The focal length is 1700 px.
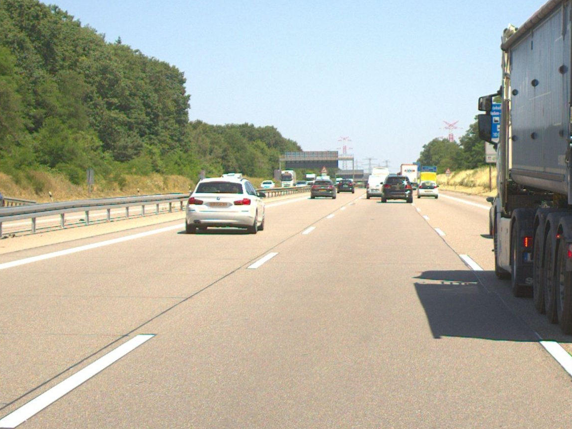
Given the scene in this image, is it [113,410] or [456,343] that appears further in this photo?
[456,343]

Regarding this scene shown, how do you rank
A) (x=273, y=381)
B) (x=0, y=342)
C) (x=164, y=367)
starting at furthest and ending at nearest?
(x=0, y=342), (x=164, y=367), (x=273, y=381)

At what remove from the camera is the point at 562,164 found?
17.6 meters

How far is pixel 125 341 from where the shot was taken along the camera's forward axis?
50.4 ft

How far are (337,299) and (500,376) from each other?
808cm

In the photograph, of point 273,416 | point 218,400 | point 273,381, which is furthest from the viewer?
point 273,381

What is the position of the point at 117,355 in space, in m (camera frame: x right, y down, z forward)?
(-1.39, 1.15, 14.14)

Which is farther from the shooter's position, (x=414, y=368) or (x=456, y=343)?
(x=456, y=343)

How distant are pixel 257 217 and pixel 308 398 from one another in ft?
102

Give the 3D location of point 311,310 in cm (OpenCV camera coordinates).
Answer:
(28, 107, 1897)

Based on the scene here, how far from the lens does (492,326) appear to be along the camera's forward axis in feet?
56.6

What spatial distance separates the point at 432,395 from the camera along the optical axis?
11.9m

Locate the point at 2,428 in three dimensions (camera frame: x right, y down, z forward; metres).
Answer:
(-1.67, 1.26, 10.19)

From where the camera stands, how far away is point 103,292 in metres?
21.6

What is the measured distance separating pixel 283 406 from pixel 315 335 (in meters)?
5.01

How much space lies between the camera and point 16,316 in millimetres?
17907

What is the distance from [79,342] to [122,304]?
4454 millimetres

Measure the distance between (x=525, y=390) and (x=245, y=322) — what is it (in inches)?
222

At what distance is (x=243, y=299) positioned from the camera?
2102 cm

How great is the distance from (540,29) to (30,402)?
10.4 meters

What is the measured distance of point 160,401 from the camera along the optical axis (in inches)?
447

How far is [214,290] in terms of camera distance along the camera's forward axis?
866 inches

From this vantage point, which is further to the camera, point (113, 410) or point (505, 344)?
point (505, 344)
